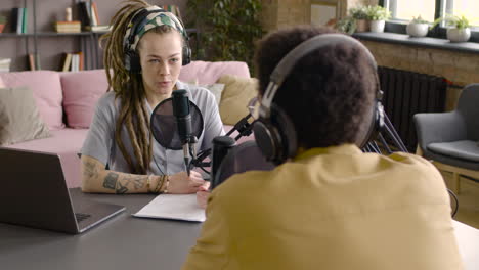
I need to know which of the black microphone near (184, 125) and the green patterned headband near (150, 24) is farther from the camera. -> green patterned headband
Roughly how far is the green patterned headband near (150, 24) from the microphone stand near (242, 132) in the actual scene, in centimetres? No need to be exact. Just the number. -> 56
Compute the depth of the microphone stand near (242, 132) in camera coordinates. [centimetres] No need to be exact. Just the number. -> 222
